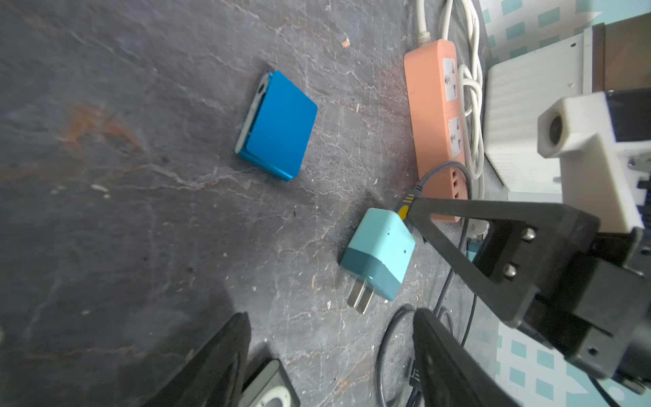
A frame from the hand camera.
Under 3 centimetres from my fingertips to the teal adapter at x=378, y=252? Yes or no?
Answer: no
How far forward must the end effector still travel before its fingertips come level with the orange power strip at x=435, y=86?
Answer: approx. 15.3 centimetres
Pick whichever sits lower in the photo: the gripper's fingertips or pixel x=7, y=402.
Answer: pixel x=7, y=402
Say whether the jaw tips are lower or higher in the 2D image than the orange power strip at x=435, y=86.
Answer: lower
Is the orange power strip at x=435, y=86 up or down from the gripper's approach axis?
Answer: up
